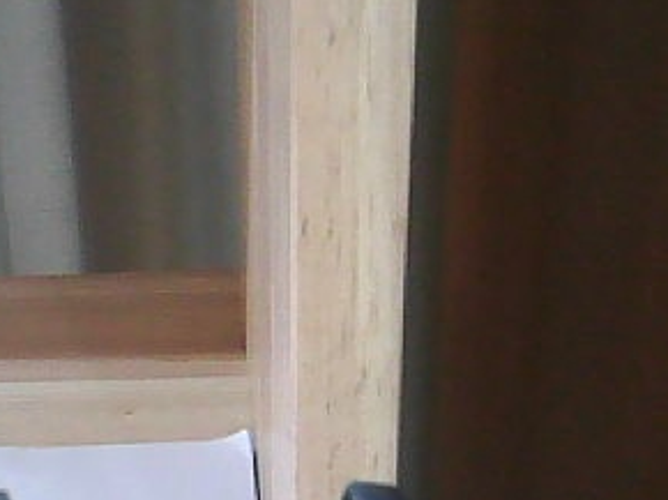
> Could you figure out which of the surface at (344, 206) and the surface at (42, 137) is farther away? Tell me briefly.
The surface at (42, 137).
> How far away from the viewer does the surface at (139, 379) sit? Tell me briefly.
Approximately 34.0 cm.
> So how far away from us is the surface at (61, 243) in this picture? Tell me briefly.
Maybe 61.3 cm.
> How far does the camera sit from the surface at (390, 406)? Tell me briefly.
Maybe 16.3 cm.
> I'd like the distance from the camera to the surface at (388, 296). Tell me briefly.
It's about 15.9 cm away.
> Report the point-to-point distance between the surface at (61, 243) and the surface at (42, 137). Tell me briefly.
About 7.1 cm, straight-line.
